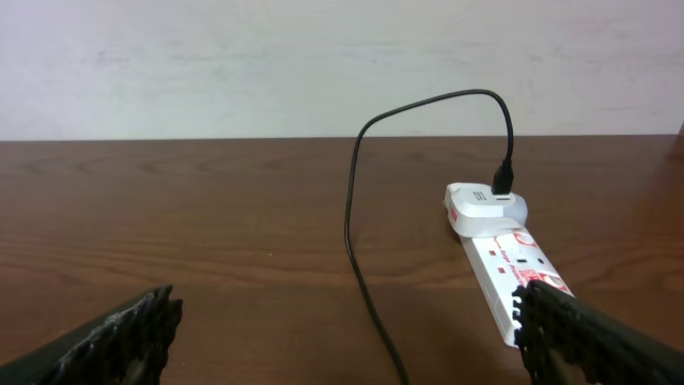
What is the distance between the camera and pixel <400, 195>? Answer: Approx. 45 cm.
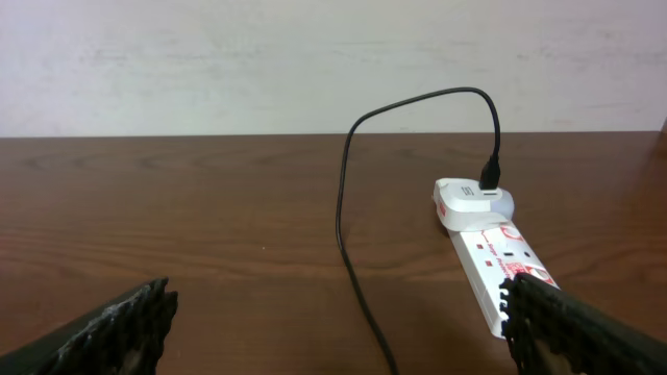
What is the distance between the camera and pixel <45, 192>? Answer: Approx. 49 cm.
